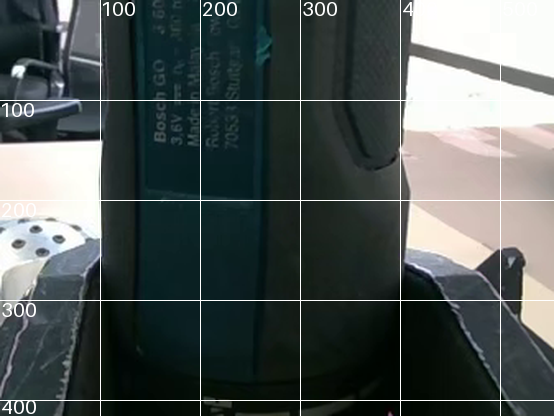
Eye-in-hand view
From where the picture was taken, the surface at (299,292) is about 69 mm away.
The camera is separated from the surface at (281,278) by 68 mm.
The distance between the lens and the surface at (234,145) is 64 mm.
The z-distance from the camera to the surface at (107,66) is 67 mm.
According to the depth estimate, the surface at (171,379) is 74 mm from the camera.
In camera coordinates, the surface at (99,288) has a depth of 76 mm.
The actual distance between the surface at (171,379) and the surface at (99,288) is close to 14 mm.
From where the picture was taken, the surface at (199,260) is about 68 mm away.
